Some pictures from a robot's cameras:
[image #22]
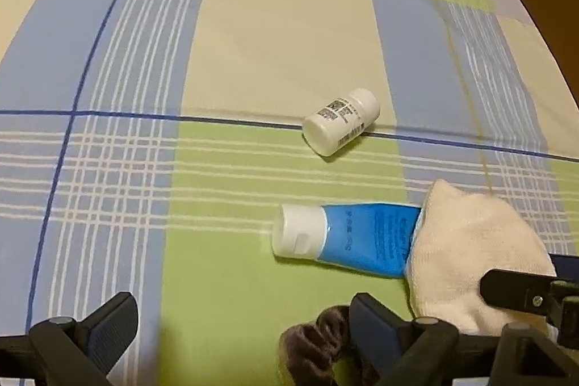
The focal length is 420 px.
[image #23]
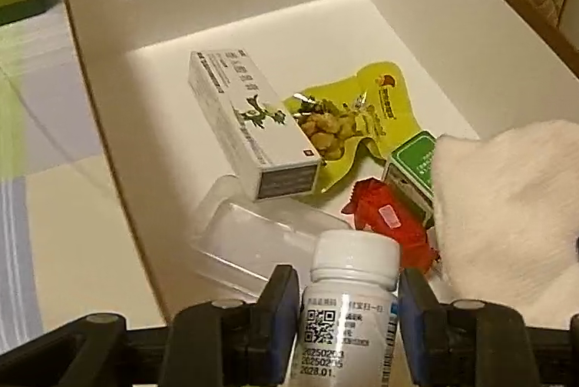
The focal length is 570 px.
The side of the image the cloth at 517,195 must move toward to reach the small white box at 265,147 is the left.
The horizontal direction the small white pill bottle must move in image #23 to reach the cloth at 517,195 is right.
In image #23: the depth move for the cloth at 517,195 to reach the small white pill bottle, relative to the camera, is closer
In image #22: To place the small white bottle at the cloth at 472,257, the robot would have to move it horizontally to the right in the image.
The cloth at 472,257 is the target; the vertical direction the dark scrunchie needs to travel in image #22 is up.
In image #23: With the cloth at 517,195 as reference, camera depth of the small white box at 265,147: farther.
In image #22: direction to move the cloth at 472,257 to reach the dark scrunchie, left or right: left
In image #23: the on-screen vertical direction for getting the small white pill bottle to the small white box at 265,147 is up
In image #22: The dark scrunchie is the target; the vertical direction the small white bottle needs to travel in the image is down.
